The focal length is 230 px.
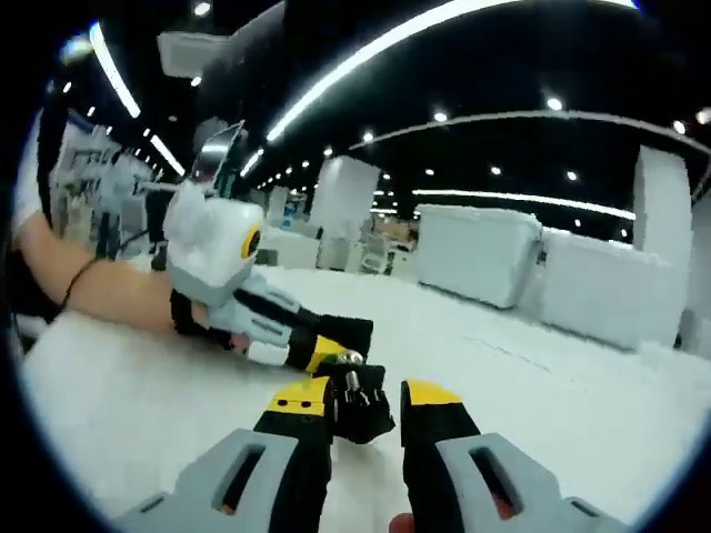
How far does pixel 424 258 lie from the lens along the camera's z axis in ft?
2.61

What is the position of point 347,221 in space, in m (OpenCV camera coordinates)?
(-0.424, -0.898, 4.618)

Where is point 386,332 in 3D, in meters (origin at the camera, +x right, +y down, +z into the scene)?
(0.025, 0.094, 0.321)

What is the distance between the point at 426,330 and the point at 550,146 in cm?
396.1

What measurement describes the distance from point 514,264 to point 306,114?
13.810 feet

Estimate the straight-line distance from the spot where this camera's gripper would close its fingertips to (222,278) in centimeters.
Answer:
12.3

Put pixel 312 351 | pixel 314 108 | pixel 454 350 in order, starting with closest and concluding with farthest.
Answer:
pixel 312 351, pixel 454 350, pixel 314 108

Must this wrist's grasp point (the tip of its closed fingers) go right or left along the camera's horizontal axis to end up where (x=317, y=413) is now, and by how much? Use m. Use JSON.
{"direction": "left", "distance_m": 0.030}

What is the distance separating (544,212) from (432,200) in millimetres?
2532

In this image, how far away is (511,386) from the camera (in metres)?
0.19

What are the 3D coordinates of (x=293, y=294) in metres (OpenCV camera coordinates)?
(-0.140, 0.053, 0.422)

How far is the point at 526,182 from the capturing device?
365.5 cm

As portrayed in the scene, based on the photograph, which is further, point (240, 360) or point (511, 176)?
point (511, 176)

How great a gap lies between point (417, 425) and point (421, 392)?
22 millimetres

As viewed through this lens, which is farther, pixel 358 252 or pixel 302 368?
pixel 358 252

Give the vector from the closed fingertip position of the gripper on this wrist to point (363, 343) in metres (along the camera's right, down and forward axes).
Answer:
(-0.015, 0.014, 0.074)

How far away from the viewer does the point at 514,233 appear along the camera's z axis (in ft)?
1.73

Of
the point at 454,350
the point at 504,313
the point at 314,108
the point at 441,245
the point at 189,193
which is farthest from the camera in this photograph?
the point at 314,108

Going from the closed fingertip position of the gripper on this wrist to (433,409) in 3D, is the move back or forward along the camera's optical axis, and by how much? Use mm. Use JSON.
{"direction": "back", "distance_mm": 57}

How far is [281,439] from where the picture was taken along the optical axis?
5.1cm

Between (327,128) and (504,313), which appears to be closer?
(504,313)

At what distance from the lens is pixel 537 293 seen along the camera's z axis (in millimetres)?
631

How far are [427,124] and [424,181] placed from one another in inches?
77.58

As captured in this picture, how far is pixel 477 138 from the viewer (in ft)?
10.49

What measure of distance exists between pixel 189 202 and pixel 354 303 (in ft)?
1.16

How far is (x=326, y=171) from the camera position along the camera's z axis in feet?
14.48

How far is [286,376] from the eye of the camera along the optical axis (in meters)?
0.18
